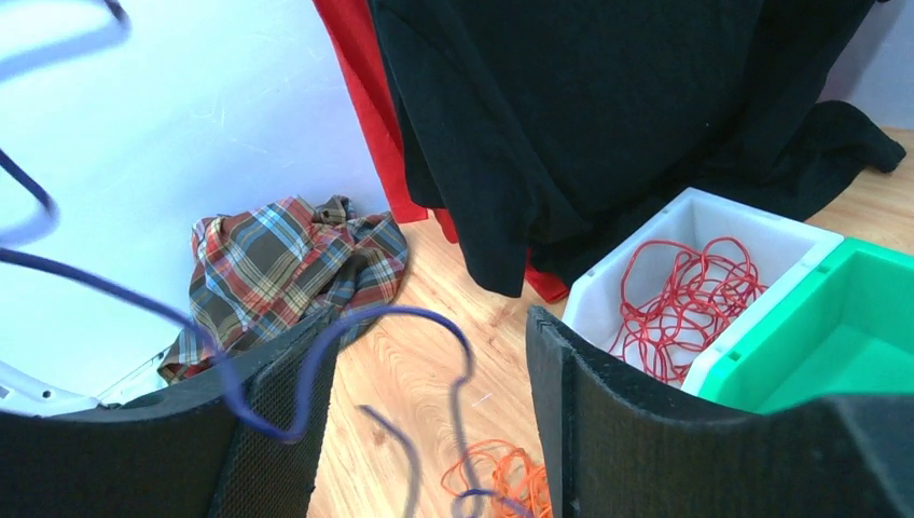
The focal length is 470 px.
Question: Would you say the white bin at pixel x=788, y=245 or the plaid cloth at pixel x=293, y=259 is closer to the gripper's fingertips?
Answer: the white bin

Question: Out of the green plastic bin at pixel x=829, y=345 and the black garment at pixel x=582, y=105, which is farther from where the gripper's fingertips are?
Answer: the green plastic bin

